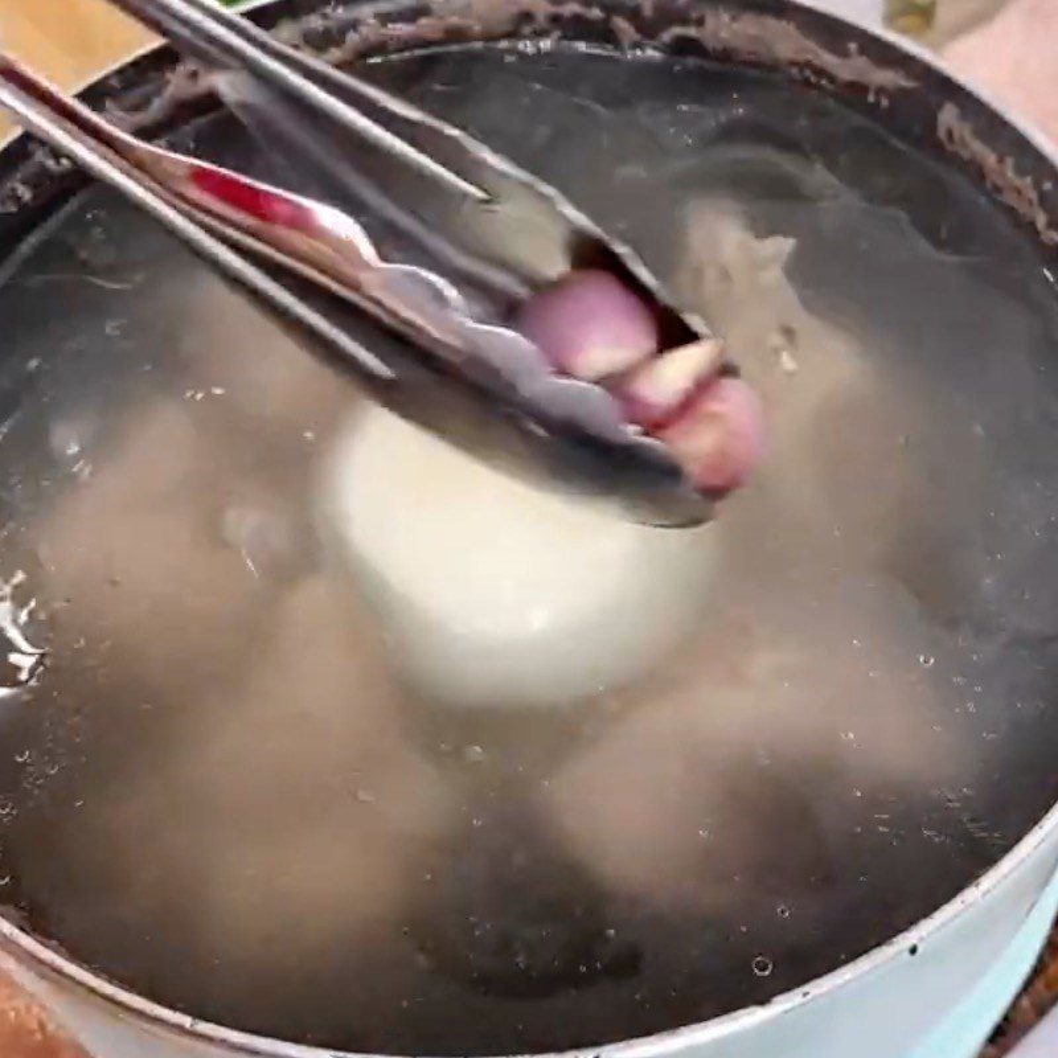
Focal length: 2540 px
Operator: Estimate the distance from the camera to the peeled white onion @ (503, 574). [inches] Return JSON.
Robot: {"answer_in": 23.3}
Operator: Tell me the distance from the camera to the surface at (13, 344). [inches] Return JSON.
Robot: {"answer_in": 26.5}
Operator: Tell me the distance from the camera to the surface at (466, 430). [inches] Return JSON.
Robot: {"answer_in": 22.2}
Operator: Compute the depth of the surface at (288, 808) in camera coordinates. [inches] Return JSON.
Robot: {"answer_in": 22.5}
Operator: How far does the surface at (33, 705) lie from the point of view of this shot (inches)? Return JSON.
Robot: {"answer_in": 23.4}
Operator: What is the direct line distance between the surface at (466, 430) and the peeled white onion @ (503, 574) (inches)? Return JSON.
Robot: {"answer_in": 1.7}
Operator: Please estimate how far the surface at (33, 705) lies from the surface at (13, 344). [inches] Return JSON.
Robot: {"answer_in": 4.8}
